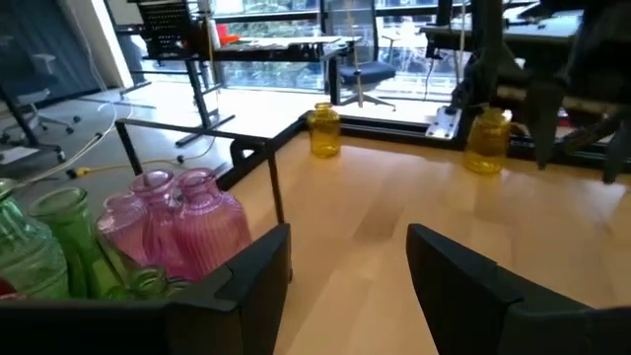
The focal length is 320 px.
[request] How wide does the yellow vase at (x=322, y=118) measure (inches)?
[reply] 2.3 in
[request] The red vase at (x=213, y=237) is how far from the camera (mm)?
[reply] 261 mm
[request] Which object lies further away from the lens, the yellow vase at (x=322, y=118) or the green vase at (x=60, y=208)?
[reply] The yellow vase
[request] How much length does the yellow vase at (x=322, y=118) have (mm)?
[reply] 103 mm
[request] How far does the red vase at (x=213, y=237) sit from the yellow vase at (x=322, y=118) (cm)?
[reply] 38.8 cm
